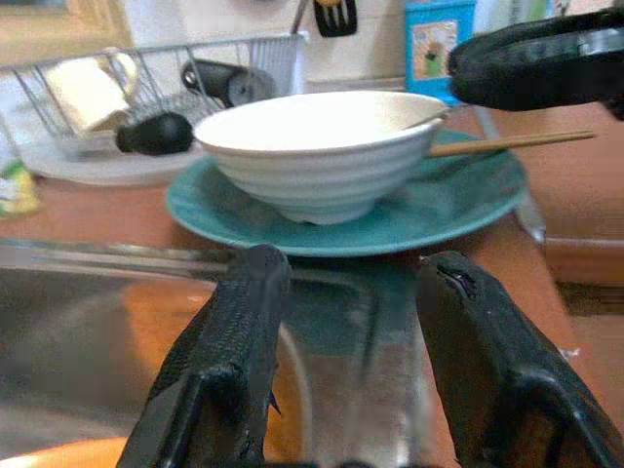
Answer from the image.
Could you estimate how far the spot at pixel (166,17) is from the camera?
723 millimetres

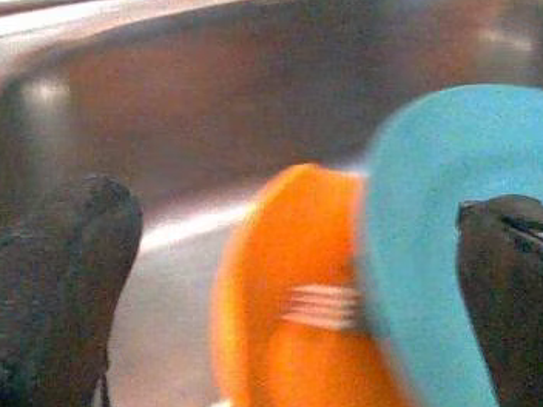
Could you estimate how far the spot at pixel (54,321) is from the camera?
65 millimetres

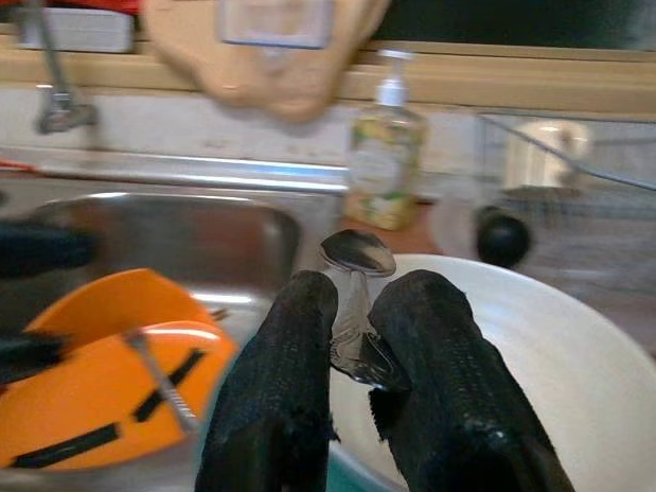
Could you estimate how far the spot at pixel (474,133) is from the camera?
554 millimetres

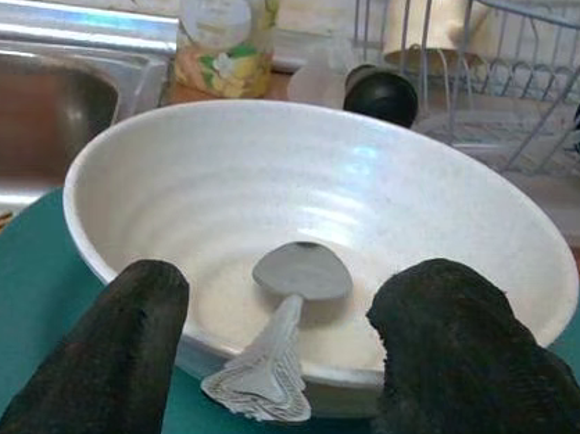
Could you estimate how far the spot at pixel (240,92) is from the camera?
457 millimetres

